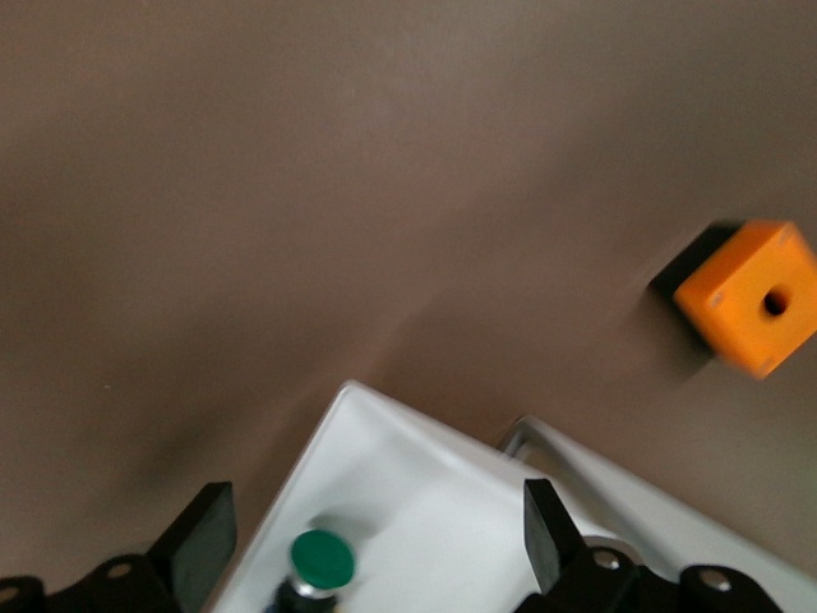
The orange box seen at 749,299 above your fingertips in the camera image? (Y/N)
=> Y.
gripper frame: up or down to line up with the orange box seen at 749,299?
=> Up.
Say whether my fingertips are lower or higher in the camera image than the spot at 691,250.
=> Lower.
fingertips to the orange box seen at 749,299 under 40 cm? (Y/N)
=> Y.
